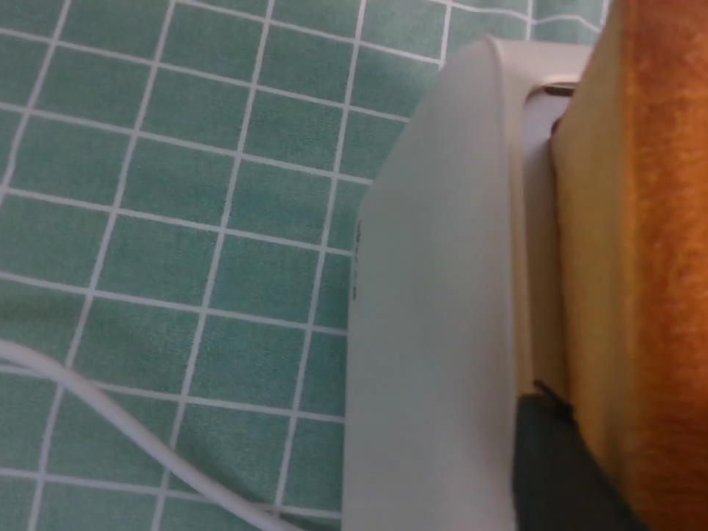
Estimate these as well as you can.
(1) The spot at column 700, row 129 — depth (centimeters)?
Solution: 12.1 cm.
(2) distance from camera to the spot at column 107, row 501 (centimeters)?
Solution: 26.5 cm.
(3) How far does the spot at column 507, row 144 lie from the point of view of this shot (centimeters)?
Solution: 17.5 cm.
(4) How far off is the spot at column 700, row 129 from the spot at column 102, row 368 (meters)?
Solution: 0.240 m.
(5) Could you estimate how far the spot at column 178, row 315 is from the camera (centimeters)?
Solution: 29.4 cm.
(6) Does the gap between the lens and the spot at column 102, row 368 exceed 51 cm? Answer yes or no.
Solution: No.
